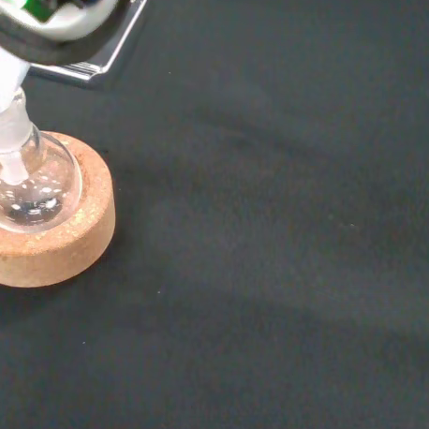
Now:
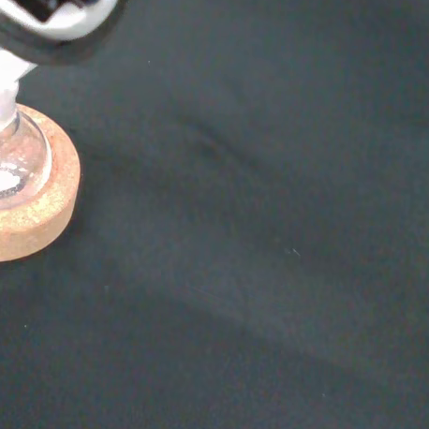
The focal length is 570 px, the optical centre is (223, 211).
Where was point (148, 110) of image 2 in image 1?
[175, 119]
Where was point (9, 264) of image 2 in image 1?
[60, 286]
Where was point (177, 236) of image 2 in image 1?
[224, 232]
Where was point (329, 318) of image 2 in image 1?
[403, 288]
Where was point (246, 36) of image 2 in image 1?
[263, 30]
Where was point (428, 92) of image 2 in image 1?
out of view
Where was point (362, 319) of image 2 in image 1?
out of view
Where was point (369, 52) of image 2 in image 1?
[395, 19]
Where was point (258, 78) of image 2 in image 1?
[283, 66]
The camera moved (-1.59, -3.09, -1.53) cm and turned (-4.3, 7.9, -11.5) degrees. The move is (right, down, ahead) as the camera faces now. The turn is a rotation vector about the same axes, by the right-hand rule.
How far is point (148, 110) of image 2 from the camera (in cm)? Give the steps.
Match in image 1: (175, 119)
Lens distortion: small
With the camera's turn undone = (175, 119) rotated by (4.3, -7.9, 11.5) degrees = (118, 56)
Shift in y = 56 - 110 = -54 px
Pixels from centre = 56 - 211 = -155 px
Depth = (focal length × move down - pixels from centre × move ahead) / shift = (570 × (-3.09) - (-155) × (-1.53)) / (-54) = (-1761.3 - 237.15) / (-54) = -1998.45 / (-54) = 37.0 cm
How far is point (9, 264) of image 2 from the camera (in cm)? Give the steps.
Match in image 1: (60, 286)
Lens distortion: small
With the camera's turn undone = (60, 286) rotated by (4.3, -7.9, 11.5) degrees = (-36, 202)
Shift in y = 202 - 264 = -62 px
Pixels from centre = 202 - 211 = -9 px
Depth = (focal length × move down - pixels from centre × move ahead) / shift = (570 × (-3.09) - (-9) × (-1.53)) / (-62) = (-1761.3 - 13.77) / (-62) = -1775.07 / (-62) = 28.6 cm
